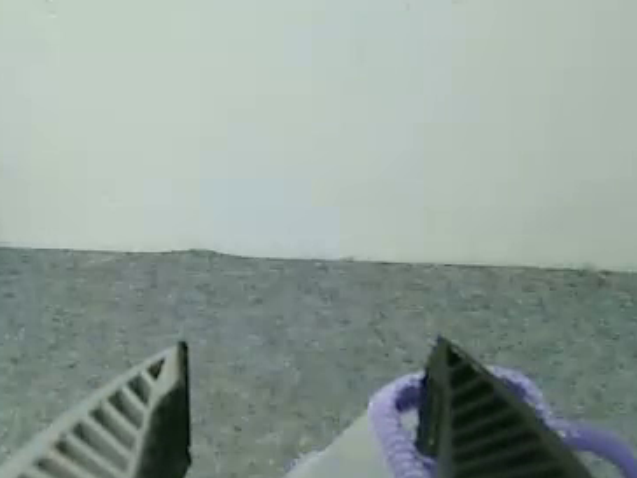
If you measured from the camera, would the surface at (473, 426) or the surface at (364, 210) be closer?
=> The surface at (473, 426).
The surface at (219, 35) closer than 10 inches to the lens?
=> Nope.
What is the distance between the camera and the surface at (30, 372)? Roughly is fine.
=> About 18 inches.
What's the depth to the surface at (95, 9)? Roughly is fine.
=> About 19 inches.
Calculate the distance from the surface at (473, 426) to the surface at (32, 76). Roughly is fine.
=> About 18 inches.
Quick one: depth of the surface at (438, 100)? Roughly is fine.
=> About 20 inches.
